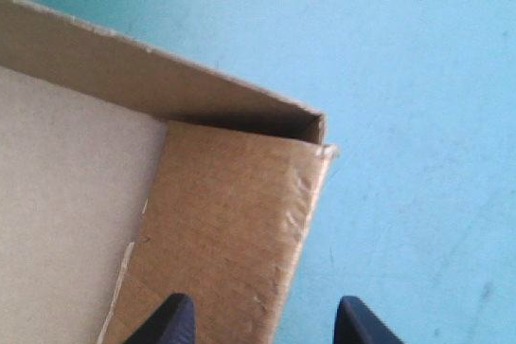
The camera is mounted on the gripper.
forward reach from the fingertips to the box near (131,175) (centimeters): 12
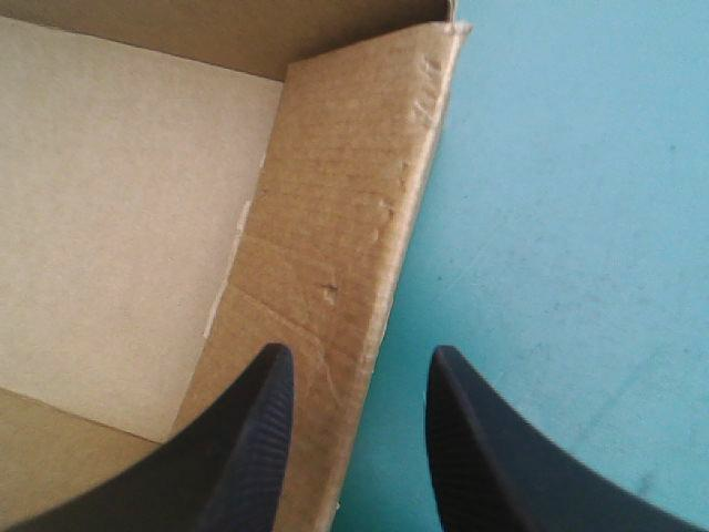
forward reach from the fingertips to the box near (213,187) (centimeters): 15
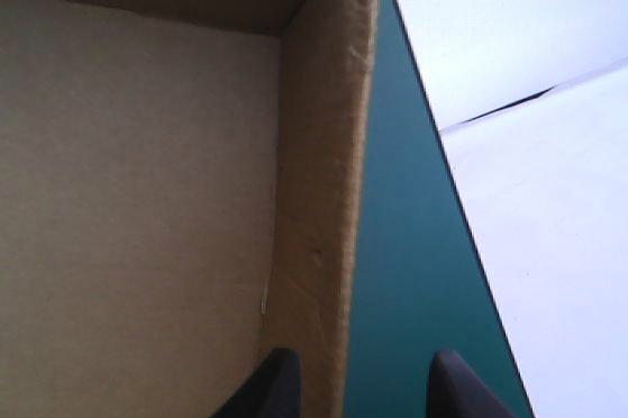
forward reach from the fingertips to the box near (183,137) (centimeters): 13
